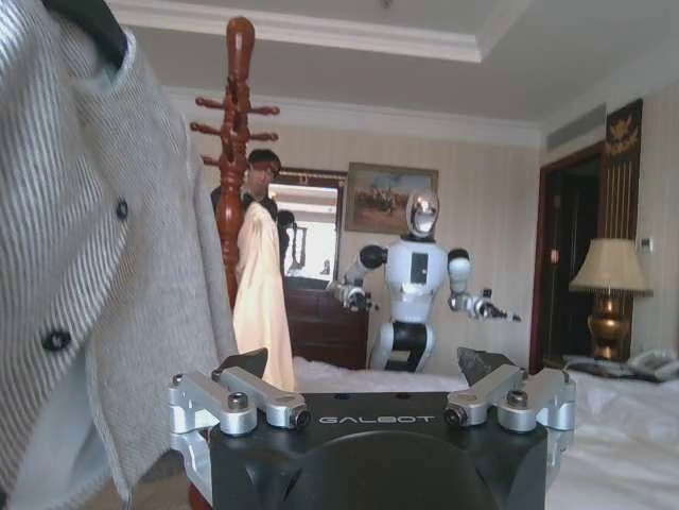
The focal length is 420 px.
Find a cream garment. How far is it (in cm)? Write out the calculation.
Position in the image: (260, 319)
Edge pixels: (236, 301), (282, 295)
Size in pixels = sqrt((282 - 236)^2 + (301 - 295)^2) = 46 px
Actual size ≈ 12.6 cm
Distance = focal length * actual size / size in pixels = 420 * 12.6 / 46 = 115.0 cm
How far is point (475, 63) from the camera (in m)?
2.856
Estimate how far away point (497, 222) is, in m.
3.841
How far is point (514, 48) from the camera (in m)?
2.639
